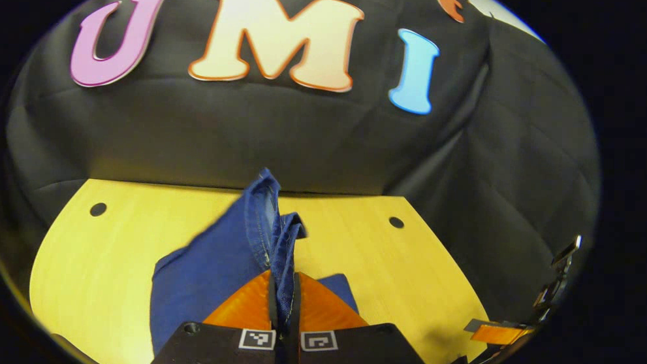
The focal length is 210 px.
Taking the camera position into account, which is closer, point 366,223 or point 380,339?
point 380,339

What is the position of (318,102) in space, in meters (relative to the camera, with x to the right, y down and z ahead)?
(-0.006, -0.193, 0.417)

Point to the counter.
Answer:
[88,263]

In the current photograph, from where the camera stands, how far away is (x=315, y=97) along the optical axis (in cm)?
40.8

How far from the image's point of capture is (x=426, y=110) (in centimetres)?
50.2

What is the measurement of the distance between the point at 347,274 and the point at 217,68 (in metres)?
0.55

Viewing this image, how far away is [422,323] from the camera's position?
28.3cm

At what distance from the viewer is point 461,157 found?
1.962 ft

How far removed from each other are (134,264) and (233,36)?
536 millimetres

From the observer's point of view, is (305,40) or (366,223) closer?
(305,40)

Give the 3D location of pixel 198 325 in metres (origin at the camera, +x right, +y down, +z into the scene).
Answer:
(-0.048, 0.066, 0.053)

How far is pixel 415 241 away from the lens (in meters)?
0.51

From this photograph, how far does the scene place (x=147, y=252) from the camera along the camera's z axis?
0.928 ft

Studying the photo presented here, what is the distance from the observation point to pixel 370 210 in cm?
61.7

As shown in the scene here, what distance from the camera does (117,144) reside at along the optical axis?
0.31 m

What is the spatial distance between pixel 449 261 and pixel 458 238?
263 mm

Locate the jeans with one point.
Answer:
[199,276]

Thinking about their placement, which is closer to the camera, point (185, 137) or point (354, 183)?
point (185, 137)

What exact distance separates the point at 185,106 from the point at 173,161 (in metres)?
0.16
